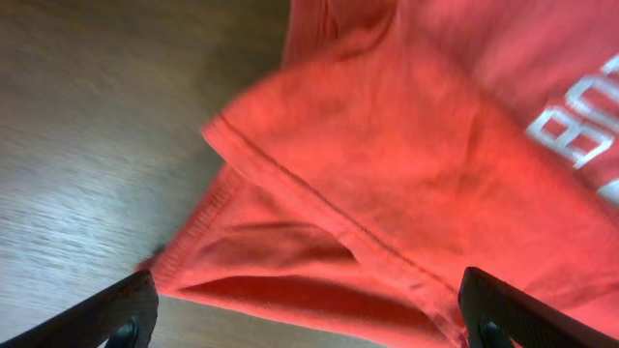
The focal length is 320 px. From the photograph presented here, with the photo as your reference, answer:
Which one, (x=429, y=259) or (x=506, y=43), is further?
(x=429, y=259)

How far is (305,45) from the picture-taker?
0.502ft

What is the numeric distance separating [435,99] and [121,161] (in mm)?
169

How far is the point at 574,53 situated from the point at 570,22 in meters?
0.015

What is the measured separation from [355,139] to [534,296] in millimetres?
140

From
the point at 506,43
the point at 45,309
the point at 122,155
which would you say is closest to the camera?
the point at 506,43

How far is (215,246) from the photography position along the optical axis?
174 millimetres

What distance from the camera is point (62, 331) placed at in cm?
6.1

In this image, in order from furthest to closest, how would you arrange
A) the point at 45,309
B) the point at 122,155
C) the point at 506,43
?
the point at 45,309, the point at 122,155, the point at 506,43

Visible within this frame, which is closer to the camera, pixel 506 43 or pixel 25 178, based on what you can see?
pixel 506 43

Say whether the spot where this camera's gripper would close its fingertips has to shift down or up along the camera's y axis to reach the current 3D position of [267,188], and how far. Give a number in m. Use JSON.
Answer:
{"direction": "up", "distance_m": 0.027}

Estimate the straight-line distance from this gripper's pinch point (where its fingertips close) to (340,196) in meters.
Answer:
0.075

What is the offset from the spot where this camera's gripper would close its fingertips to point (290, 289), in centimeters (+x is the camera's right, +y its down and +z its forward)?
(-1.1, 3.5, 9.2)

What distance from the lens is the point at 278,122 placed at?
0.473 ft

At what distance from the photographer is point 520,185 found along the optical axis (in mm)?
161

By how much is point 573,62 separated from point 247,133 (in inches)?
6.40

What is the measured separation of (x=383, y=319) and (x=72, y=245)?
0.634 ft

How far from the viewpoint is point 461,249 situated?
173mm

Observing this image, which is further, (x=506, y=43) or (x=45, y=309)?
(x=45, y=309)

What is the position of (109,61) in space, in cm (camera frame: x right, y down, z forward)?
(-10.2, -5.8, 15.8)

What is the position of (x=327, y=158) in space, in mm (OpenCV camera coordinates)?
(8, -8, 156)

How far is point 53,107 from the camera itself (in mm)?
165

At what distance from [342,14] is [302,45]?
0.024 m

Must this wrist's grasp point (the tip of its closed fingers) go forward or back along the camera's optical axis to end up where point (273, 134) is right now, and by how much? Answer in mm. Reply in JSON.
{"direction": "forward", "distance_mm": 51}

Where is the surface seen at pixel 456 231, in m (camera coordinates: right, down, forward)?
(0.079, 0.031, 0.171)

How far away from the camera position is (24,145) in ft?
0.561

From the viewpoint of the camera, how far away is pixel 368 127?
15.3cm
